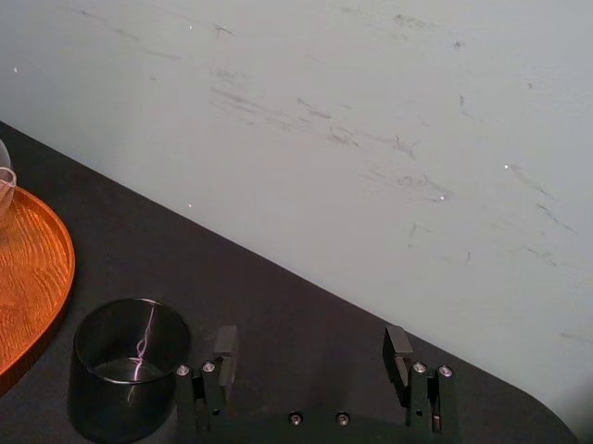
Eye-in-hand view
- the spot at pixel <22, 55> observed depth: 18.2 inches
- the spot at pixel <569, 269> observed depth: 13.7 inches
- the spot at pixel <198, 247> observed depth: 16.2 inches
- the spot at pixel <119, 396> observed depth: 7.6 inches
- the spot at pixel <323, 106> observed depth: 14.6 inches
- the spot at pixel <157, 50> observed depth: 16.0 inches
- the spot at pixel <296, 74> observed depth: 14.5 inches
